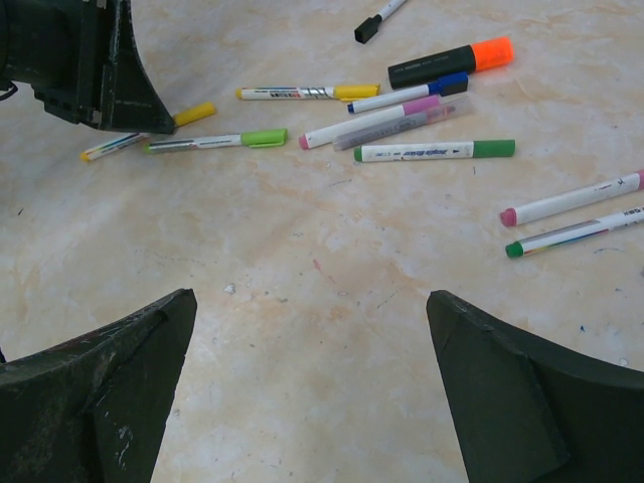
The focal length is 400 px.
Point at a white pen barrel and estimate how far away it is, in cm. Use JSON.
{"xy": [541, 208], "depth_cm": 26.8}
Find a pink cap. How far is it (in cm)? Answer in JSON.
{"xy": [421, 105], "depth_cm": 33.1}
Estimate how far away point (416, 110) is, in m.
0.330
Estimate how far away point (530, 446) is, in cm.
7.9
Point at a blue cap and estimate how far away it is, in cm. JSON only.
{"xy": [450, 85], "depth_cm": 33.3}
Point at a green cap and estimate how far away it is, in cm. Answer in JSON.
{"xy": [495, 148], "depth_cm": 29.8}
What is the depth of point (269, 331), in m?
0.274
